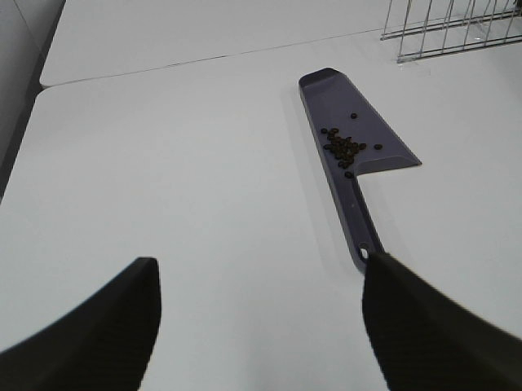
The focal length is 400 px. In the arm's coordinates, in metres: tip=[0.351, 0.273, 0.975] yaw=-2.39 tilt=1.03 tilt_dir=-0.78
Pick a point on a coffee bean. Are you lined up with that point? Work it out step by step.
Coffee bean: pixel (342, 147)
Going straight down, the gripper lands: below the picture
Error right in the picture ≈ 0.093 m
Error up in the picture ≈ 0.292 m
Picture right, in the arm's axes = (cos(yaw), sin(yaw)) = (cos(-2.39), sin(-2.39)) = (-0.731, -0.683)
Picture up, in the arm's axes = (-sin(yaw), cos(yaw)) = (0.683, -0.731)
Move = error right · picture right + error up · picture up = 0.093 · (-0.731, -0.683) + 0.292 · (0.683, -0.731) = (0.131, -0.277) m
Target = tip + move = (0.351, 0.273) + (0.131, -0.277) = (0.482, -0.004) m
Length of the move = √(0.131² + (-0.277)²) = 0.306 m
Lined up (within 0.02 m)? 0.306 ≥ 0.02, so no
